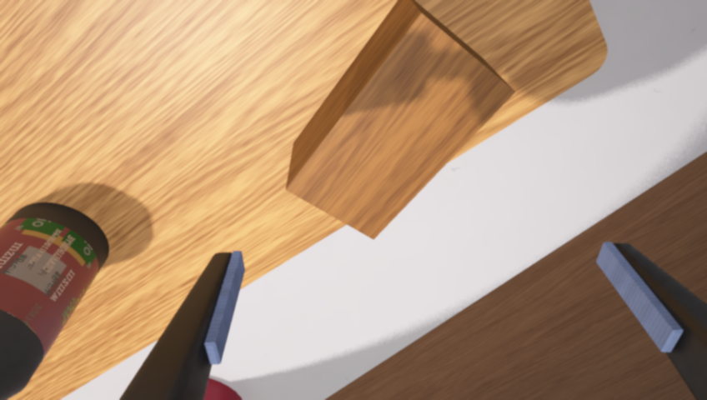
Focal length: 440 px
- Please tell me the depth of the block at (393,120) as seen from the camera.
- Somewhere near 18 cm.
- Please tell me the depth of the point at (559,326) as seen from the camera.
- Somewhere near 141 cm.
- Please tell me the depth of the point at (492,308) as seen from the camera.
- Somewhere near 135 cm.
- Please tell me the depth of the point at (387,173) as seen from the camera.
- Somewhere near 19 cm.
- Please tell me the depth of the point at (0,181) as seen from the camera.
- Somewhere near 24 cm.
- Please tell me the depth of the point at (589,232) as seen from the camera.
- Somewhere near 120 cm.
